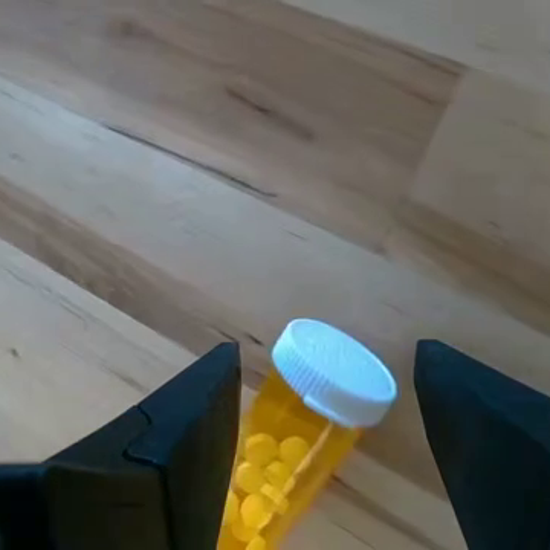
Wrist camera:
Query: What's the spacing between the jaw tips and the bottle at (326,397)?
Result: Straight-line range from the fingertips to the bottle at (326,397): 0.9 centimeters.
